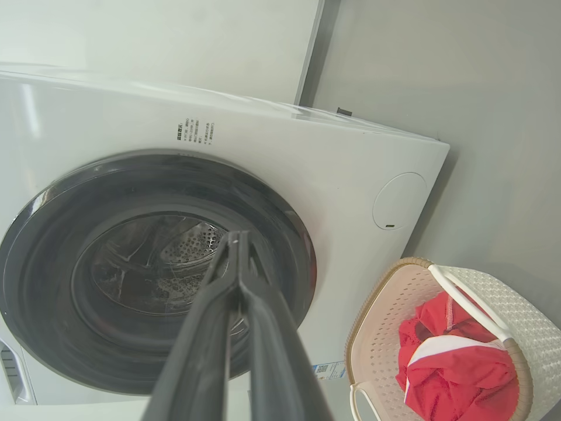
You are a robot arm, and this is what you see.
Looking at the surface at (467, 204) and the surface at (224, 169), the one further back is the surface at (467, 204).
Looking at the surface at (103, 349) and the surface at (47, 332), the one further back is the surface at (103, 349).
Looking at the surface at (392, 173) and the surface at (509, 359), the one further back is the surface at (392, 173).
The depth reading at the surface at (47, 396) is 0.513 metres.
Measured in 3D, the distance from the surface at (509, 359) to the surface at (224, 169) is 0.441 metres.
